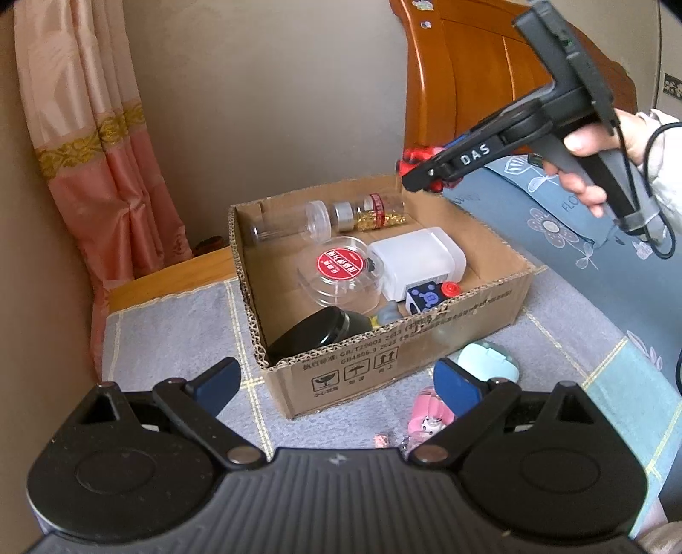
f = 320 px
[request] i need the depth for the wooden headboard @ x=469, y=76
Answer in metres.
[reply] Approximately 0.708 metres.
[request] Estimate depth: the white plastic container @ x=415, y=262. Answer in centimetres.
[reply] 29.7 centimetres from the camera.
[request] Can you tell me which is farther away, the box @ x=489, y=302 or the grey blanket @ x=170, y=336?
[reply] The more distant is the grey blanket.
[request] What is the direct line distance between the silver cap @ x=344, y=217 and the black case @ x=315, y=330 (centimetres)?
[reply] 20.7 centimetres or so.
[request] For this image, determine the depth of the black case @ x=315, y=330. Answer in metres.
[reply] About 0.223 metres.
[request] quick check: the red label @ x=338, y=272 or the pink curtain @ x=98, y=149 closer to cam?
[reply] I'd say the red label.
